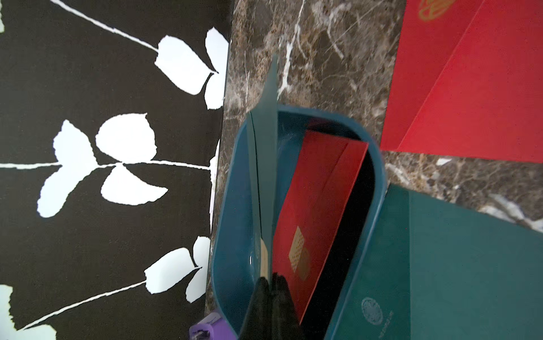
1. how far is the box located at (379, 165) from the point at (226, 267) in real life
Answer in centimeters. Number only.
23.2
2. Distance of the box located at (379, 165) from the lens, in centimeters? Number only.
12.3
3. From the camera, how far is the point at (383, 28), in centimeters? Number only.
18.3
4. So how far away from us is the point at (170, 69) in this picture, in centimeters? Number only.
32.6
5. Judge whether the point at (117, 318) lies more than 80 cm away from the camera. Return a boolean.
False
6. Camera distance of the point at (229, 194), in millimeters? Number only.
238
